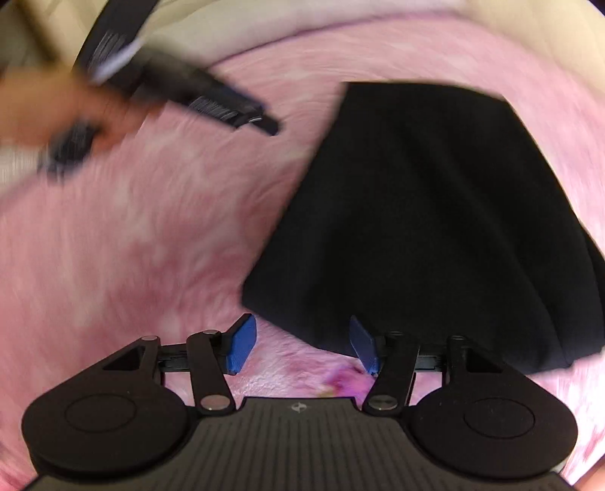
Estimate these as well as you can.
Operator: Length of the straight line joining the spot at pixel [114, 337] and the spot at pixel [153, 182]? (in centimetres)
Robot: Approximately 23.8 centimetres
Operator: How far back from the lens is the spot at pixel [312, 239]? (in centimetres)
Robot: Approximately 24.4 centimetres
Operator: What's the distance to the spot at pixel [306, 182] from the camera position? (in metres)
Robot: Approximately 0.280 metres
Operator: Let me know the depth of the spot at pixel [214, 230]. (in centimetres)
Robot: Approximately 29.5 centimetres
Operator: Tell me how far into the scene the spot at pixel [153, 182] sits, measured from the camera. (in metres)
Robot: Approximately 0.373 metres
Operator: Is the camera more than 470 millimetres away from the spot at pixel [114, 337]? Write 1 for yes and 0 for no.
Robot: 0
